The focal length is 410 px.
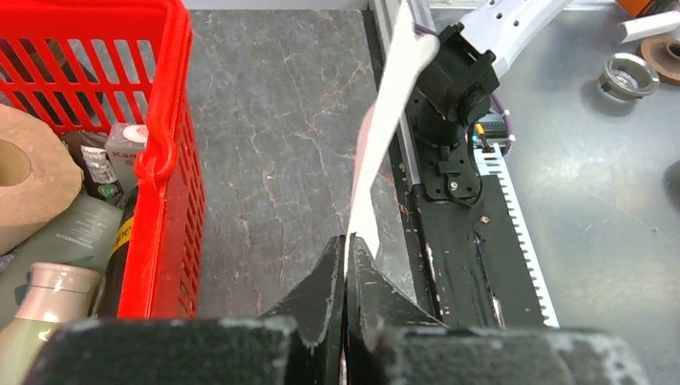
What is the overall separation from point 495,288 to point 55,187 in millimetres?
432

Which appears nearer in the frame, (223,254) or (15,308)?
(15,308)

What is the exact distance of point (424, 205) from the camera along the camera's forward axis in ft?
1.614

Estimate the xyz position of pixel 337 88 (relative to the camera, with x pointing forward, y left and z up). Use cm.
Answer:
(57.6, 0.3, 14.5)

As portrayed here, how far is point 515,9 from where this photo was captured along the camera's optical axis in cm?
39.4

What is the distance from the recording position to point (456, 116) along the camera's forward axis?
1.450ft

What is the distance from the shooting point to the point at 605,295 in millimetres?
453

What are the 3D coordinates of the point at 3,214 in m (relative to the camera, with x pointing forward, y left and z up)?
(0.307, 0.247, -0.016)

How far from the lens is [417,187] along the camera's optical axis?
504 mm

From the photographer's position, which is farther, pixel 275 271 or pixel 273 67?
pixel 273 67

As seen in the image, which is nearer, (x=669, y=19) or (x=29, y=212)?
(x=29, y=212)

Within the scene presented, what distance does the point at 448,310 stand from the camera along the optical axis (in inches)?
17.12

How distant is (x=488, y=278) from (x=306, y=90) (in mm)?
338

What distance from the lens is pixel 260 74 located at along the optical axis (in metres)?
0.578

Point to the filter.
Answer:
[383,125]

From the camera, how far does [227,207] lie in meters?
0.475

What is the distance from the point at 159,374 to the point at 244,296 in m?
0.417

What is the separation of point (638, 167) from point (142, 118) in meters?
0.606
